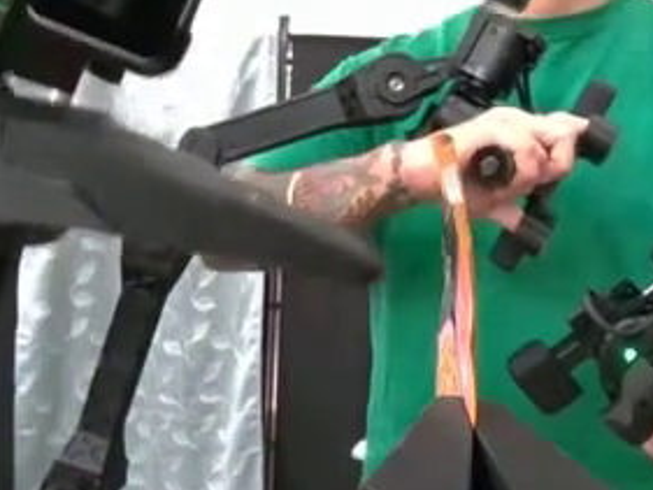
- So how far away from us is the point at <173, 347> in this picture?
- Roughly 2.57 metres.
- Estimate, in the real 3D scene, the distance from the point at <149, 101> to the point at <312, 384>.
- Roughly 1.03 metres.
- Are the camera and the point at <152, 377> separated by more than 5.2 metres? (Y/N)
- N.
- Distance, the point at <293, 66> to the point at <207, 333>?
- Roughly 0.90 metres.
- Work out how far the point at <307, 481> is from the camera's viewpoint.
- Roughly 2.35 metres.
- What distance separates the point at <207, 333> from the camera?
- Roughly 2.51 metres.
